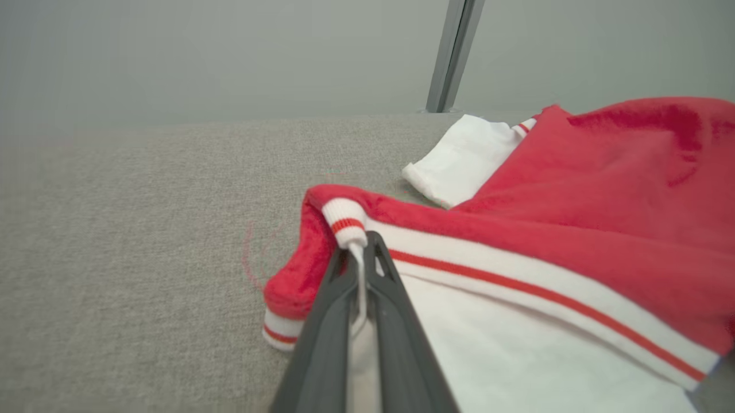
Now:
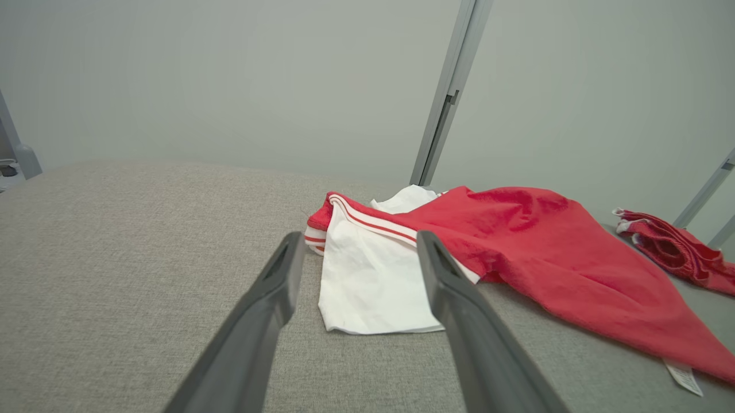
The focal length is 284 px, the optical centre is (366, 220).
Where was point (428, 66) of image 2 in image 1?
out of view
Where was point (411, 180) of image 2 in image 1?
[428, 103]
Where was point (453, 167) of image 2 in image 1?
[483, 76]
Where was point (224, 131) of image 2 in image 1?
[148, 69]
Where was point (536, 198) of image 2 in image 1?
[708, 118]
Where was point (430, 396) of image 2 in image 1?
out of view
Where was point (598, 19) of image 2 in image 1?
out of view
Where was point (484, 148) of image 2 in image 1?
[526, 42]
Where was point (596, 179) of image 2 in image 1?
[666, 72]
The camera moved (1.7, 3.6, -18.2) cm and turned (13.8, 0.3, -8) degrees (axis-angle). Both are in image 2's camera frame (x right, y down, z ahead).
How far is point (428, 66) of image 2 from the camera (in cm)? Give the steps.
In image 1: out of view, so can't triangulate
Depth ≈ 64.5 cm
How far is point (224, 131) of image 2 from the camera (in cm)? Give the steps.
In image 1: (148, 69)
Lens distortion: too large to triangulate
Depth ≈ 66.9 cm
